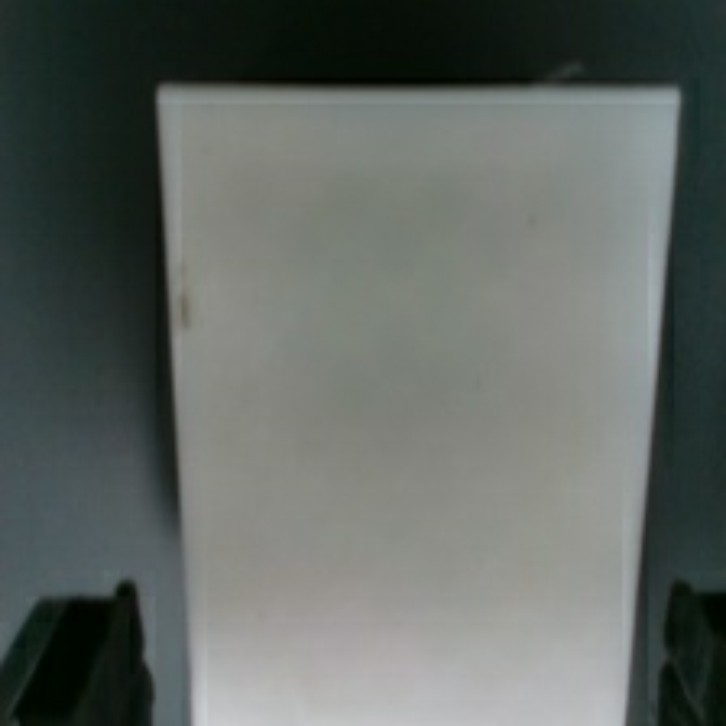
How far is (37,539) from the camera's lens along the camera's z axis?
10.2cm

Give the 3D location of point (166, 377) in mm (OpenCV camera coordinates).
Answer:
(-38, 2, 97)

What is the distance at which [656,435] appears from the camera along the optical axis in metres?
0.096

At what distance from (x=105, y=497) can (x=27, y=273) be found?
2.7 cm

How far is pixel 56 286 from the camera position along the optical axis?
95 mm

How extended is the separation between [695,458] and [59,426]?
12.0cm

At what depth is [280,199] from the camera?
66mm

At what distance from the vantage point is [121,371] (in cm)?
9.7

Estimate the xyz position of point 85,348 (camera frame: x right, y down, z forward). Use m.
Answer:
(-0.053, -0.001, 0.096)

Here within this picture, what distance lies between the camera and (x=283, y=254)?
0.218 feet

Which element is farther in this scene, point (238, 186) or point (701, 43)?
point (701, 43)

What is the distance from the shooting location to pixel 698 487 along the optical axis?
97 millimetres

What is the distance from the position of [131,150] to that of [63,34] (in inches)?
0.62

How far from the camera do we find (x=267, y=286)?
0.220 ft

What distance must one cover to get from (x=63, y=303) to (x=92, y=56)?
0.026 m

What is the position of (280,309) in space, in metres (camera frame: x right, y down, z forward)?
(-0.012, -0.004, 0.067)

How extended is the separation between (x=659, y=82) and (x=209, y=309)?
0.252 feet

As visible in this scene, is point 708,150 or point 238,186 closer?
point 238,186

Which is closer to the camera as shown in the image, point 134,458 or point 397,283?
point 397,283

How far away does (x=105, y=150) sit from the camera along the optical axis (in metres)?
0.091

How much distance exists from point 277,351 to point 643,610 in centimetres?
7.9
